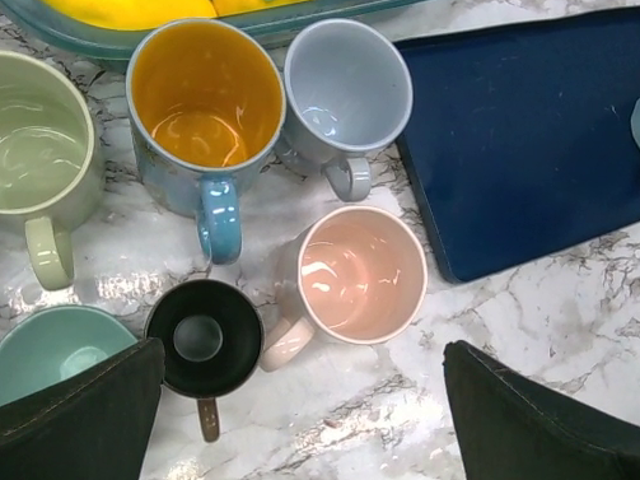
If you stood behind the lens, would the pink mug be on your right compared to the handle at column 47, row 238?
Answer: yes
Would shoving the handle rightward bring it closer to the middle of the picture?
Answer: yes
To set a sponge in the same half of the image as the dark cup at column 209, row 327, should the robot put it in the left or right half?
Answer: left
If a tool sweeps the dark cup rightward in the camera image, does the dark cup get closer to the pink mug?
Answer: yes
